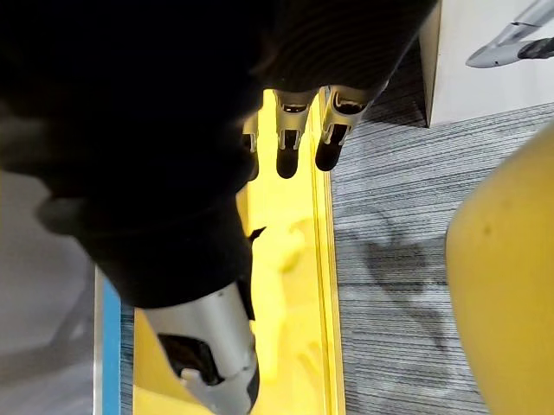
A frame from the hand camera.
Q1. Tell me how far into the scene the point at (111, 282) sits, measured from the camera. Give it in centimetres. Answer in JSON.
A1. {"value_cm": 6.3}

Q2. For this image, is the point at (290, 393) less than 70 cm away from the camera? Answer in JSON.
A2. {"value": true}

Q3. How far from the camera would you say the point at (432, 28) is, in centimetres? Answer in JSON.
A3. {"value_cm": 28.5}

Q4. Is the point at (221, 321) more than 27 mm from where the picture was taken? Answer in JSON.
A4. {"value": true}

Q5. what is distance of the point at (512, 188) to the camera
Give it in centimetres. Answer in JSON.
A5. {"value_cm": 13.9}

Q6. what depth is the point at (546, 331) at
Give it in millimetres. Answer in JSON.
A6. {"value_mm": 113}

